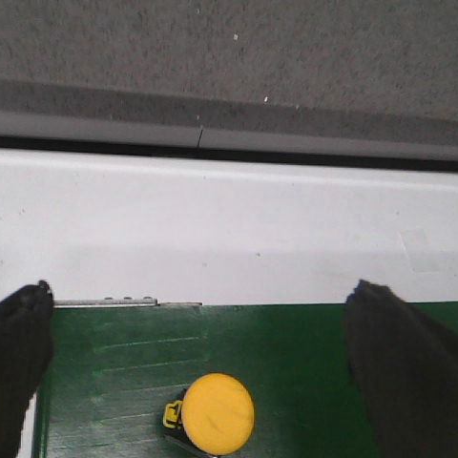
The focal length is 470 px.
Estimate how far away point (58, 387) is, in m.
0.30
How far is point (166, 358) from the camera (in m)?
0.32
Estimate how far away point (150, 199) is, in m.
0.46
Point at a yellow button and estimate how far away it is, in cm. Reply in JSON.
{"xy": [218, 405], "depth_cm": 24.3}
